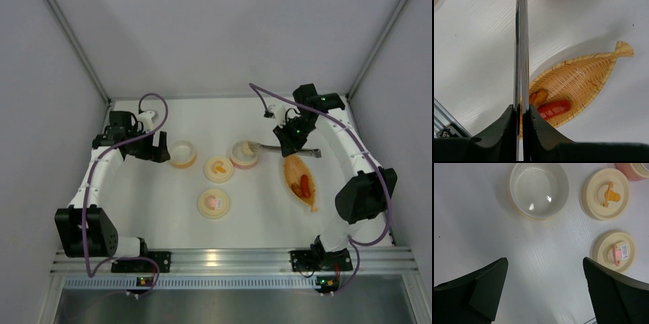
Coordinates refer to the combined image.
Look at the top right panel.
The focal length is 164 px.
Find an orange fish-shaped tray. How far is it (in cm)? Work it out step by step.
Pixel: (588, 72)
Edges: (545, 103), (631, 47)
Size in the image = sqrt((631 - 545)^2 + (103 - 47)^2) = 103 px
Actual size ≈ 17.7 cm
Depth = focal length * actual size / size in the image = 164 * 17.7 / 103 = 28.2 cm
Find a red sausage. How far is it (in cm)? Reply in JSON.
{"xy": [554, 109], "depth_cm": 31.3}
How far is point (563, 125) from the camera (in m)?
0.364
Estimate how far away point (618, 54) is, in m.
0.241
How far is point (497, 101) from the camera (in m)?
0.366
